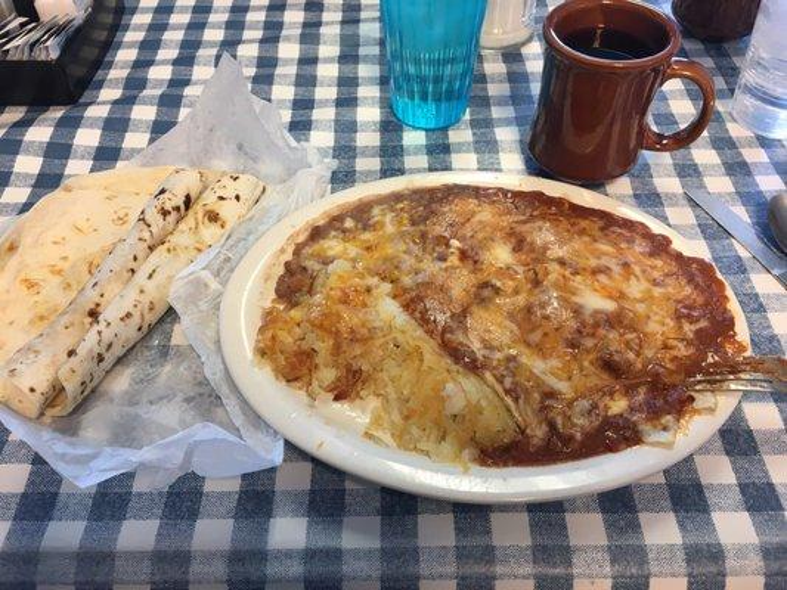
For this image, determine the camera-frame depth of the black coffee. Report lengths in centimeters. 70.7
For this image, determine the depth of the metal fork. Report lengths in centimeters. 57.6
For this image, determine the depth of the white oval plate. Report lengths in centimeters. 54.8
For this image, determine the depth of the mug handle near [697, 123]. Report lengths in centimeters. 69.8
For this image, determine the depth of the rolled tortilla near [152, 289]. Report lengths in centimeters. 65.5
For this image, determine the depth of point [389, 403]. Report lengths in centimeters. 57.4
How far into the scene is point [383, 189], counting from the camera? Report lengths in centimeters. 69.6
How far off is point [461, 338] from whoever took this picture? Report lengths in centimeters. 58.3
